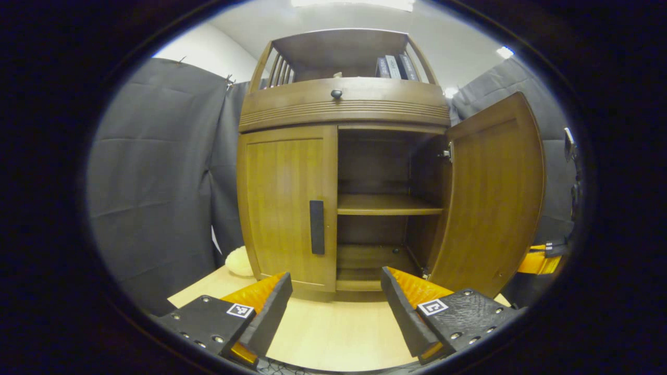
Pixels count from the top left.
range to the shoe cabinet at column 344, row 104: 14.3 in.
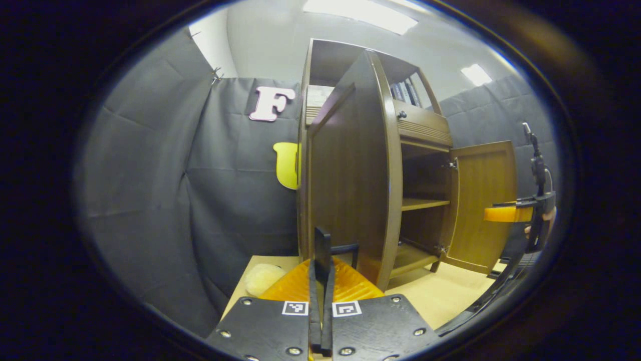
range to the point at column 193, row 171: 6.2 in.
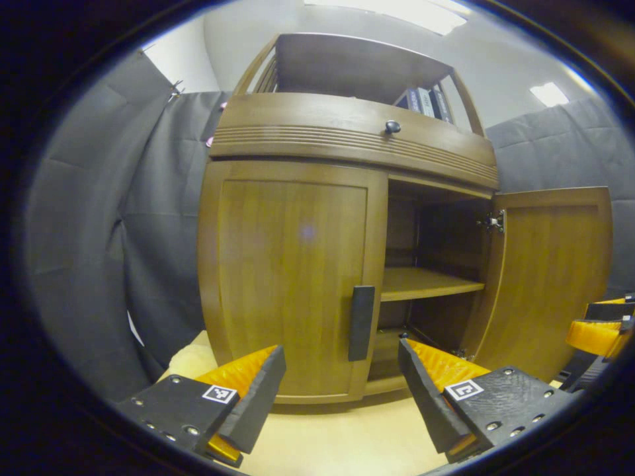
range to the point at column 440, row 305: 22.3 in.
